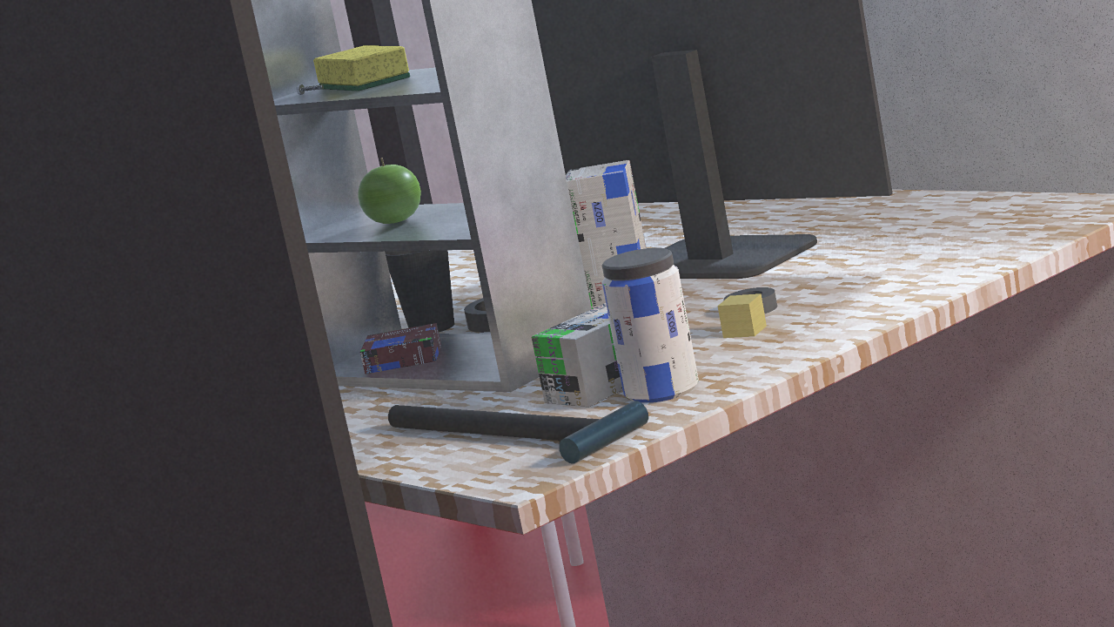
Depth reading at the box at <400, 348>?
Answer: 2.58 metres
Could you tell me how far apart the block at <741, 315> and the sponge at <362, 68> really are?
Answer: 0.52 metres
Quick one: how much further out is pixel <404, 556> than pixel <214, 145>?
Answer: 2.95 metres
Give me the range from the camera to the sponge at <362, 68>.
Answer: 2.50 metres
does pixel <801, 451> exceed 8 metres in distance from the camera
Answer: No
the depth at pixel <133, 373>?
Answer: 2.13 metres
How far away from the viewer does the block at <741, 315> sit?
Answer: 2.46 metres
